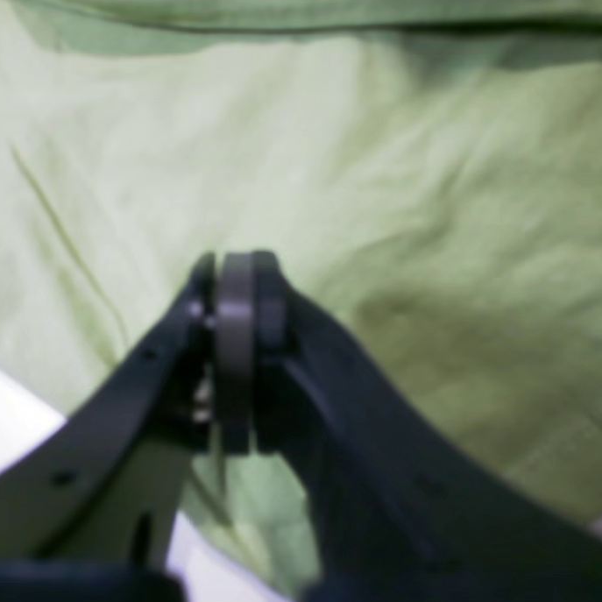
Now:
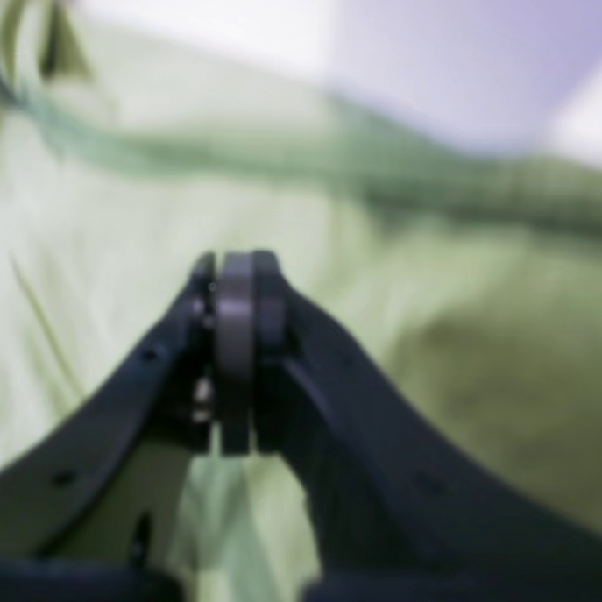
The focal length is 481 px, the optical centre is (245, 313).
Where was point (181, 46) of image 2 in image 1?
out of view
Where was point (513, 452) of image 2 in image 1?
[575, 313]
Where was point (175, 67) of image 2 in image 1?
out of view
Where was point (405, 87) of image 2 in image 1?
out of view
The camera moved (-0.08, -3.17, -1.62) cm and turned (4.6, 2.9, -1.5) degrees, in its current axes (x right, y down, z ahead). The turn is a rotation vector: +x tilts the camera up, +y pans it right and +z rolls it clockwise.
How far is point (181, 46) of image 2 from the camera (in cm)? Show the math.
Same point in image 1: out of view, so can't triangulate
Depth: about 22.1 cm
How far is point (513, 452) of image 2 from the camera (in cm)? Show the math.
Same point in image 1: (575, 313)
Lens distortion: small
With the camera's turn undone = (575, 313) rotated by (-4.6, -2.9, 1.5) degrees = (541, 359)
Disparity in y = 359 - 452 = -93 px
Pixels from centre = 359 - 313 = 46 px
Depth = (focal length * move down - pixels from centre * move ahead) / disparity = (481 * (-3.17) - 46 * (-1.62)) / (-93) = (-1524.77 - (-74.52)) / (-93) = -1450.25 / (-93) = 15.6 cm
